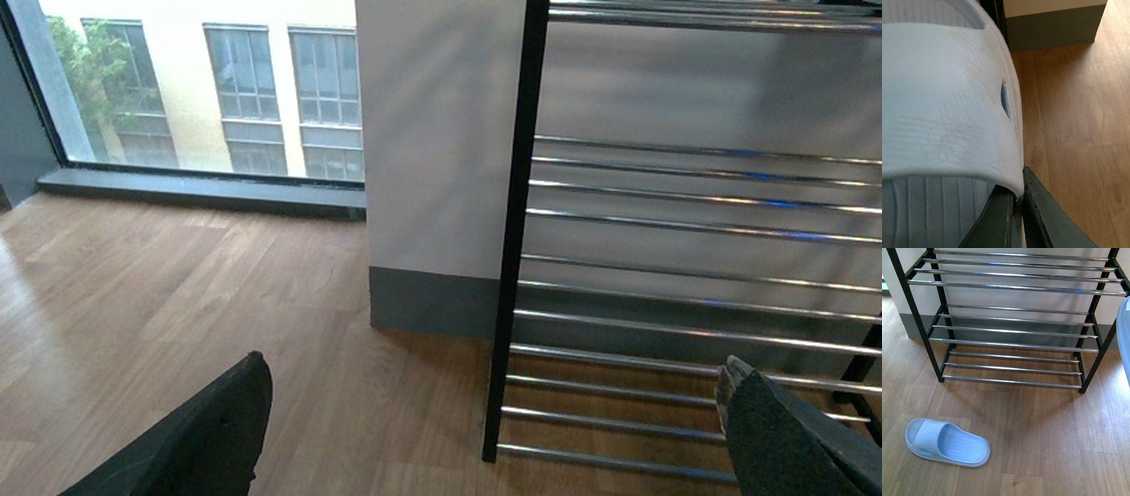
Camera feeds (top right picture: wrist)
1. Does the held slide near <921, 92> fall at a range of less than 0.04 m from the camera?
No.
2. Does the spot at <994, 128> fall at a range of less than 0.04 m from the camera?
No.
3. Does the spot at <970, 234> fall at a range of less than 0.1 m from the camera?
Yes.
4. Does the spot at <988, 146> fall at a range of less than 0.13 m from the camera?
Yes.
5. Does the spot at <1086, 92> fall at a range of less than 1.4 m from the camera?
Yes.
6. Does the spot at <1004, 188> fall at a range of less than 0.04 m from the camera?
No.
